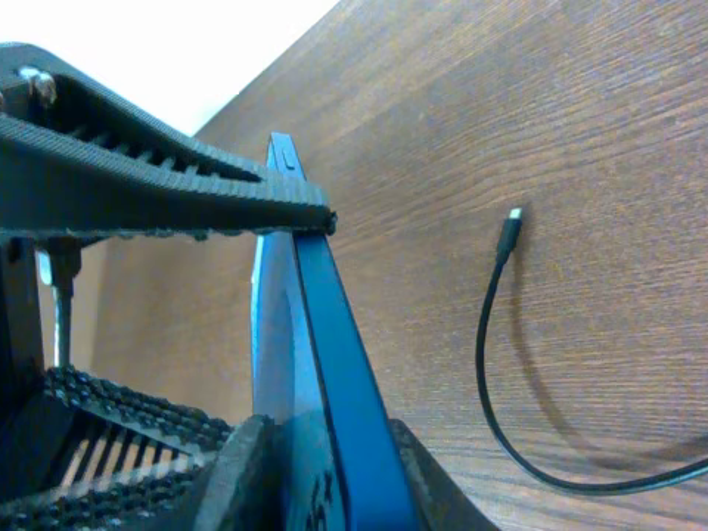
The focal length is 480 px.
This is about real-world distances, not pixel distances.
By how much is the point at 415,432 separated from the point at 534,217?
0.478ft

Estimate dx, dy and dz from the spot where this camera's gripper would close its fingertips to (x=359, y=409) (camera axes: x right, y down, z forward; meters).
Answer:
(0.006, -0.011, -0.017)

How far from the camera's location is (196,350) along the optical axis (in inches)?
21.15

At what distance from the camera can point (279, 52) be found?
0.519 meters

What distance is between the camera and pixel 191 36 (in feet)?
1.617

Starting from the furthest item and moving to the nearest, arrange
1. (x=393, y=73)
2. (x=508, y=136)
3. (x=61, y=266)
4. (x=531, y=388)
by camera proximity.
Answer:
(x=393, y=73)
(x=508, y=136)
(x=531, y=388)
(x=61, y=266)

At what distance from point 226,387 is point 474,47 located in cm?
36.9

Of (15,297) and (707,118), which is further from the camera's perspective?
(707,118)

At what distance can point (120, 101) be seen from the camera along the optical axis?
0.102m

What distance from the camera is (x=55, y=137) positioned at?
0.234ft

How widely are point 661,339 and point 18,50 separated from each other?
0.246 m

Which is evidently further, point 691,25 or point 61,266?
point 691,25

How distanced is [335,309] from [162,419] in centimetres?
7.9

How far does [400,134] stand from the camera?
0.358 meters

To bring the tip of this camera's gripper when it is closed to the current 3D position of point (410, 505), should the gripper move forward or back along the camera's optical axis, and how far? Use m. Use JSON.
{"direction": "back", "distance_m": 0.033}

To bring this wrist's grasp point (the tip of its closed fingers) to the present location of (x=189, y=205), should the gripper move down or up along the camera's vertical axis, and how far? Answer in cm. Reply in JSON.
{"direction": "up", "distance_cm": 4.5}

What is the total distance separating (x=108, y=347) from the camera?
78.1 cm

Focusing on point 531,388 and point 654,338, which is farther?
point 531,388

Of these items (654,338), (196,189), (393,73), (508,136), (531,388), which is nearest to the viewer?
(196,189)

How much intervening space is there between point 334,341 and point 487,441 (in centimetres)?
20.5

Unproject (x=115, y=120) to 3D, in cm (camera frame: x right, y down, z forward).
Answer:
(-5.2, -3.2, 10.1)

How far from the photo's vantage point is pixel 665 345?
0.690ft

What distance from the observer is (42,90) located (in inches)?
3.61

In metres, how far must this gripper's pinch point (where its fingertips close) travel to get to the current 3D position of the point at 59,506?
0.070

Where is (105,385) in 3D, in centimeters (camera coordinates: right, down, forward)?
(-7.8, 3.8, 14.7)

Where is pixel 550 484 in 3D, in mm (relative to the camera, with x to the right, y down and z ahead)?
(92, 103, 229)

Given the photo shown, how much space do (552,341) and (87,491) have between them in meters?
0.213
